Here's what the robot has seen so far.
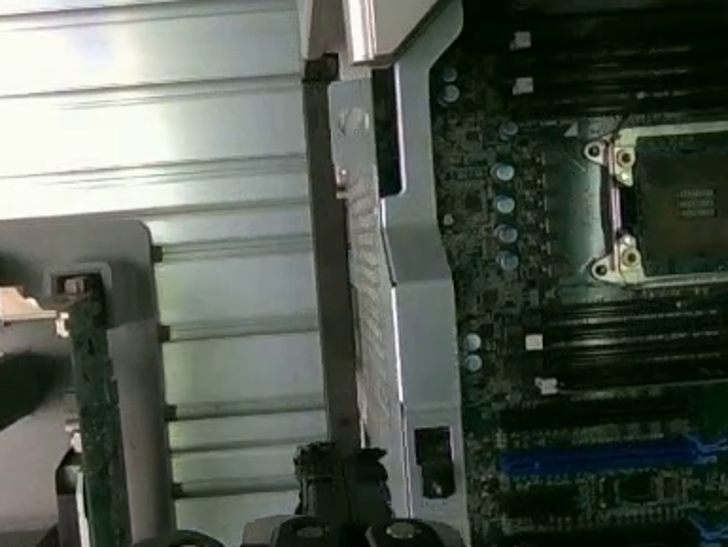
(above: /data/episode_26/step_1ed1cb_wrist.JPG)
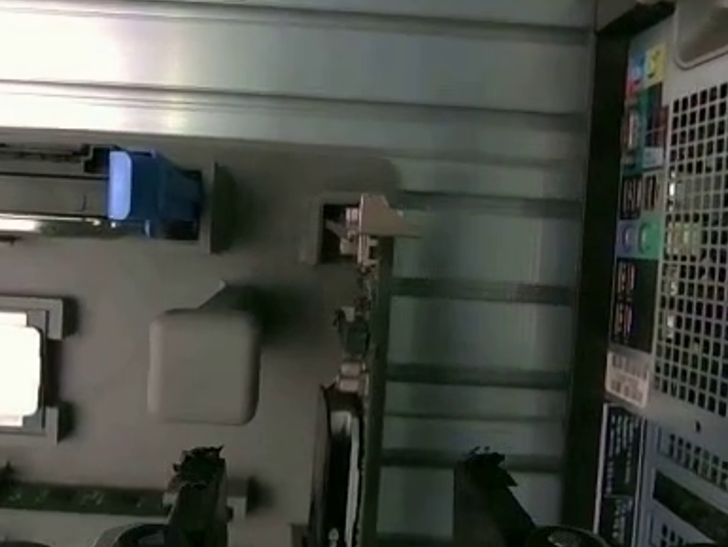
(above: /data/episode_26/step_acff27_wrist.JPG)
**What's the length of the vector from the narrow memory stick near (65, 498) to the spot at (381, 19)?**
25.4 centimetres

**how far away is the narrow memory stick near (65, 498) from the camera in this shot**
31.4 centimetres

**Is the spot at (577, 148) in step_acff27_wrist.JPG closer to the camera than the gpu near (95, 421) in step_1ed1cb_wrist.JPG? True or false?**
False

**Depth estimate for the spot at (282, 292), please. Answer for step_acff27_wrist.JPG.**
33.5 centimetres

